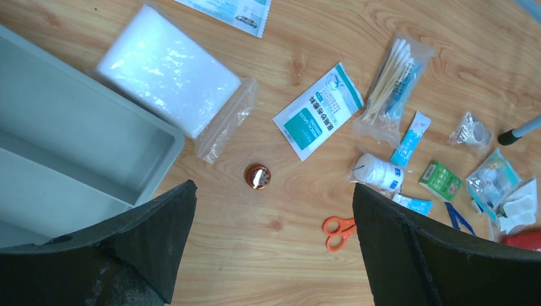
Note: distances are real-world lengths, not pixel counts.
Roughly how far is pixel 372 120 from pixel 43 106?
0.32 meters

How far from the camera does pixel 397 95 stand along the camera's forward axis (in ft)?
1.08

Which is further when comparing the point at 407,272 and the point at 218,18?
the point at 218,18

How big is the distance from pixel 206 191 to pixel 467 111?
373mm

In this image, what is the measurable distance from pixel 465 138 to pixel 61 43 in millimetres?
469

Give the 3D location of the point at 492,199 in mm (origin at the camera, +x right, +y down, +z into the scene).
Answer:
(331, 67, 417)

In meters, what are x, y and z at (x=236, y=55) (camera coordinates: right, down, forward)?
(-0.037, -0.096, 0.263)

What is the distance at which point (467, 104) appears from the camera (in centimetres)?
38.6

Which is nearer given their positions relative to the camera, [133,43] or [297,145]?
[133,43]

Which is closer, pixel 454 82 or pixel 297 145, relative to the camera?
pixel 297 145

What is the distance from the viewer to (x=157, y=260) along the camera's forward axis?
10.1 centimetres

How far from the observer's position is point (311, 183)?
31.7cm

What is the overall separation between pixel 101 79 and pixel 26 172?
0.10m

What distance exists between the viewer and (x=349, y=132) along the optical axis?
0.33 meters

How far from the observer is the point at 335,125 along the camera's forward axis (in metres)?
0.31

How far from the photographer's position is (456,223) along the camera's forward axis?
1.361 feet

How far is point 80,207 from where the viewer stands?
237 mm
